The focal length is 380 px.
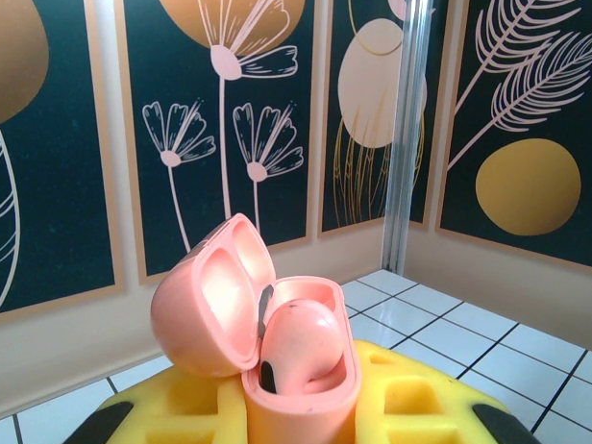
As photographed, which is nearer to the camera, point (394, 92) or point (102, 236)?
point (102, 236)

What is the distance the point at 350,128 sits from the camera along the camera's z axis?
0.75 meters

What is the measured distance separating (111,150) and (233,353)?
0.48 m

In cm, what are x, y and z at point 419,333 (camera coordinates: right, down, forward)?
(20.3, 18.4, 62.2)

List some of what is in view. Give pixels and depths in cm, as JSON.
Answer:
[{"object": "coral-pink charging case", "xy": [303, 398], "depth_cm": 6.3}]

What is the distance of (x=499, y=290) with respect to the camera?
2.472ft

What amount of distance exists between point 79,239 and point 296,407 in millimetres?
493

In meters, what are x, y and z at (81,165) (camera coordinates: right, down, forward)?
(-0.259, -0.068, 0.455)

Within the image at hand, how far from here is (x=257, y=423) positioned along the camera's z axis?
65mm

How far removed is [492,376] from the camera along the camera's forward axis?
0.52 meters

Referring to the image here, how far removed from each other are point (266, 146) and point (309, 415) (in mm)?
591

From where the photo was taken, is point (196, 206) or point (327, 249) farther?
point (327, 249)

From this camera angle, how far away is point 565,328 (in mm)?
672

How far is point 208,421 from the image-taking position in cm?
6.1

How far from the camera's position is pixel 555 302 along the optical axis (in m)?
0.68

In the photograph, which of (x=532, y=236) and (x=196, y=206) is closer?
(x=196, y=206)

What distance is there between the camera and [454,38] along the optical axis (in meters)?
0.74

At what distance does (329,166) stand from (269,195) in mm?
148
